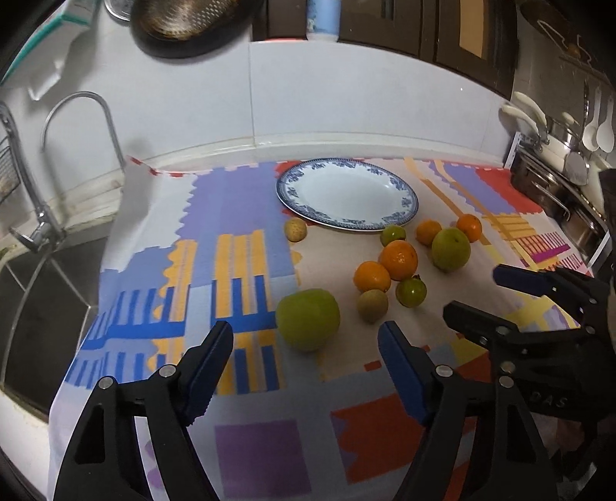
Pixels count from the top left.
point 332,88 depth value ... 341 mm.
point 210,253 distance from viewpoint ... 262 mm.
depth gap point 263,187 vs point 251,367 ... 189 mm.
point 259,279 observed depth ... 236 mm.
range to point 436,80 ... 331 mm.
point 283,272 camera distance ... 243 mm.
